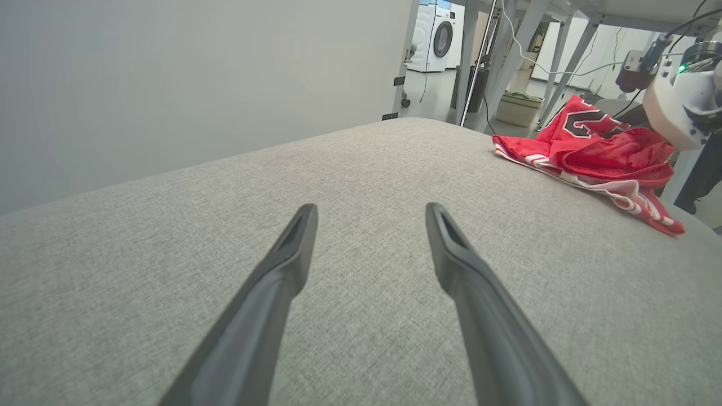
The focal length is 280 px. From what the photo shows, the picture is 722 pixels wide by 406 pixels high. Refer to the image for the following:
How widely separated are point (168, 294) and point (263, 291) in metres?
0.095

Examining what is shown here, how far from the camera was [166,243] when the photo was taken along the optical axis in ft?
0.522

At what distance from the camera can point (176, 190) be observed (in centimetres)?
21.3

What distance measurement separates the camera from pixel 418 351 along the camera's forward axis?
0.406ft

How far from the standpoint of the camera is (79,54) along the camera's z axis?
30.9 cm

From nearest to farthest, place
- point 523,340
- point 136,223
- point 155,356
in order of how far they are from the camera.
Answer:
point 523,340 < point 155,356 < point 136,223

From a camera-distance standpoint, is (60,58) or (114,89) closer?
(60,58)

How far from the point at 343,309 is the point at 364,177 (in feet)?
0.507

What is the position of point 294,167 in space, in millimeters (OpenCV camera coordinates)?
(-66, -26, 275)

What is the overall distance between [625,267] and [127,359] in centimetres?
32.0

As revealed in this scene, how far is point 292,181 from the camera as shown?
24.7cm

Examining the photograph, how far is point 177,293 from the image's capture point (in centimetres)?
13.0

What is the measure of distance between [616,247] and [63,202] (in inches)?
17.22

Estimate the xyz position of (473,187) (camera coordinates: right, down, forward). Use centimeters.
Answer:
(11.9, -0.6, 29.0)

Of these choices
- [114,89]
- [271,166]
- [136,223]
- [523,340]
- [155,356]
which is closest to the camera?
[523,340]

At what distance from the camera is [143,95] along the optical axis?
371mm

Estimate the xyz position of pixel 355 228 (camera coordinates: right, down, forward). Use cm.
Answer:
(-0.3, 2.5, 19.6)

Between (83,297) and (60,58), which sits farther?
(60,58)

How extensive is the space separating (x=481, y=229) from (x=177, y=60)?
446 millimetres

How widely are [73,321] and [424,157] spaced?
332 mm

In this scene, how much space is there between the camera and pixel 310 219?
0.098 metres

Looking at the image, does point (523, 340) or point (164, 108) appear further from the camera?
point (164, 108)

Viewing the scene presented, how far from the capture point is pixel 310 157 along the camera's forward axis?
302 mm
